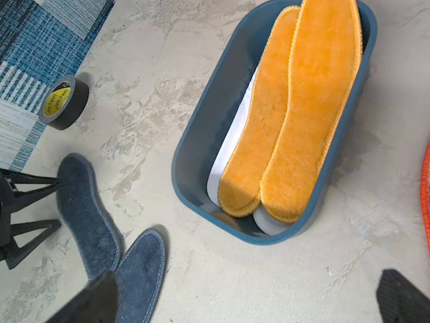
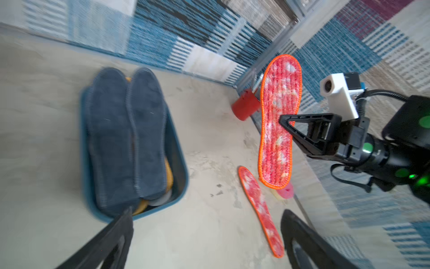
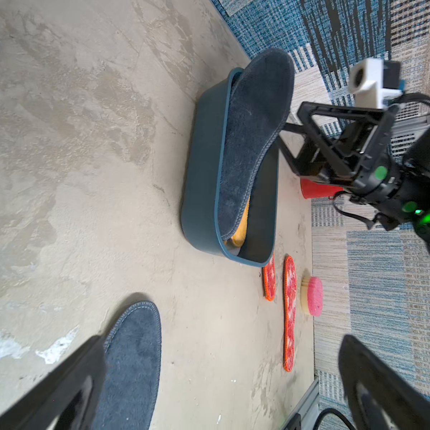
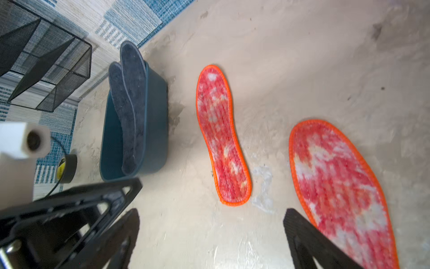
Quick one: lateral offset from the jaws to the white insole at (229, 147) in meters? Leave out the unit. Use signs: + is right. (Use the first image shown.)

-0.025

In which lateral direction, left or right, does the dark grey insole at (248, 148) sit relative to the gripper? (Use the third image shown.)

right

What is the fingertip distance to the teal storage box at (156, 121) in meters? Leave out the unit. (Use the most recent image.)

0.255

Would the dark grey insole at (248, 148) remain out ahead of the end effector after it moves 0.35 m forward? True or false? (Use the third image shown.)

false

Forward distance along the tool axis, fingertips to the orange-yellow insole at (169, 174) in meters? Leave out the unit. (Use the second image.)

0.180

